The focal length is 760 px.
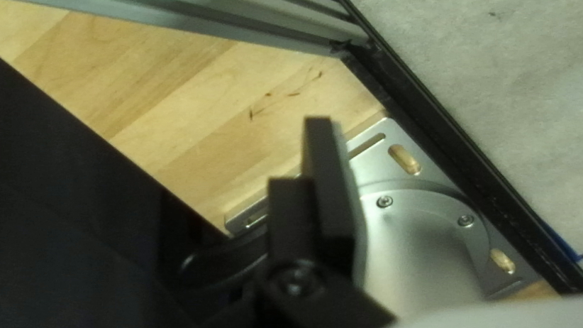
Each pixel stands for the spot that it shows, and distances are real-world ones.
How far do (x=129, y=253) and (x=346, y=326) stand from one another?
450 millimetres

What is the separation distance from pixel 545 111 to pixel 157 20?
29.4cm

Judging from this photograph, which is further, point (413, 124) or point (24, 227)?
point (24, 227)

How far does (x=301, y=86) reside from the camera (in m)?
0.42

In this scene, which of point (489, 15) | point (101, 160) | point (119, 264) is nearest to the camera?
point (489, 15)

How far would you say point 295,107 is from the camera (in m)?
0.43

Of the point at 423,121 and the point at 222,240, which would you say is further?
the point at 222,240

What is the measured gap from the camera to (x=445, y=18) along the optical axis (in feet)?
1.32

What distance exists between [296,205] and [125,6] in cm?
9.9

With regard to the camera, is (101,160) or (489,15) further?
(101,160)

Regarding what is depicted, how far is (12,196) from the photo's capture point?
18.92 inches

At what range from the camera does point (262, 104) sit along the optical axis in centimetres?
42.8

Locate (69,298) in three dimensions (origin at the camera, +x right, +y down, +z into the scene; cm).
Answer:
(-15.1, 9.1, 51.0)

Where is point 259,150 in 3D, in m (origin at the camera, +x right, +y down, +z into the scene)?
(-0.020, -0.008, 0.449)

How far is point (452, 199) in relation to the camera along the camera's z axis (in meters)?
0.47

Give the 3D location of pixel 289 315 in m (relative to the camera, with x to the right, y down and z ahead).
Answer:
(-0.001, 0.020, 0.102)

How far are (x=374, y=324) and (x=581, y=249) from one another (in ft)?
1.53

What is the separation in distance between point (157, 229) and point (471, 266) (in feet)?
0.67

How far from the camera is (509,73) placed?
0.43 m

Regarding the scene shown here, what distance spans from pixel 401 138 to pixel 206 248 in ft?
0.46

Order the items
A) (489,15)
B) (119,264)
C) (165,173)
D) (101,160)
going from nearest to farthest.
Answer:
(489,15)
(165,173)
(101,160)
(119,264)

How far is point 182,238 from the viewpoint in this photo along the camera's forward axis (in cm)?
48.3

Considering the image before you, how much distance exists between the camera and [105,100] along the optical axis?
41.3cm
